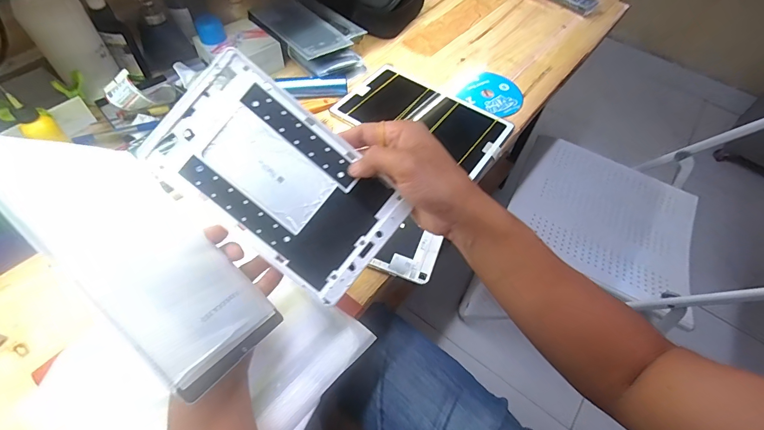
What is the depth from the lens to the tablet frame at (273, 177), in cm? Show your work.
Opposite edges: (181, 98), (373, 258)
True size across the line of sight ≈ 21.5 cm
Apparent size = sqrt((373 - 181)^2 + (258 - 98)^2) = 250 px
Focal length ≈ 370 px
Distance = focal length * true size / apparent size = 370 * 21.5 / 250 = 31.8 cm
